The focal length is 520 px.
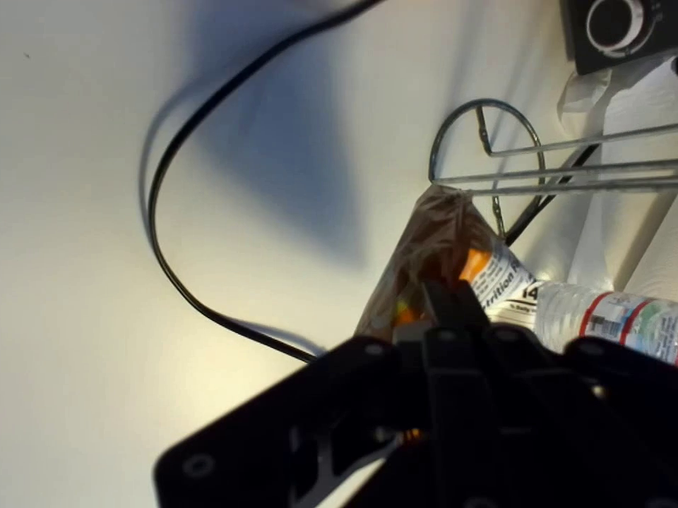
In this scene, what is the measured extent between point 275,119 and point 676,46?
0.310 m

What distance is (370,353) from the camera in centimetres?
11.8

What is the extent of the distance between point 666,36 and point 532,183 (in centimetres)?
15.1

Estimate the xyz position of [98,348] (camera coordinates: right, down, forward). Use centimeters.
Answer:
(-16.1, 6.4, 35.3)

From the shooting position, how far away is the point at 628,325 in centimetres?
35.7

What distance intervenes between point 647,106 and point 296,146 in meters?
0.342

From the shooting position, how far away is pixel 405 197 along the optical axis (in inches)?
16.91

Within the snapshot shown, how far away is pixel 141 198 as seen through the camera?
1.162 ft

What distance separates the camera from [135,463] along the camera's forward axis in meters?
0.370

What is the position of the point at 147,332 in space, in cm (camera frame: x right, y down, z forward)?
(-13.2, 5.5, 36.4)

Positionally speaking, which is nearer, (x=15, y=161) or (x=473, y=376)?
(x=473, y=376)

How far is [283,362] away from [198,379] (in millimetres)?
64

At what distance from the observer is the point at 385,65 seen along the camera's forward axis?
41.2 centimetres

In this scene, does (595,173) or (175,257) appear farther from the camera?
(595,173)

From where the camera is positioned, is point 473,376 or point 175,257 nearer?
point 473,376

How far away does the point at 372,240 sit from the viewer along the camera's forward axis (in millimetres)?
422

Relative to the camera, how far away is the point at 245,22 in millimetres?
369

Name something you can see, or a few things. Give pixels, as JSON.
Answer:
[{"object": "packet", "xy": [418, 239]}]
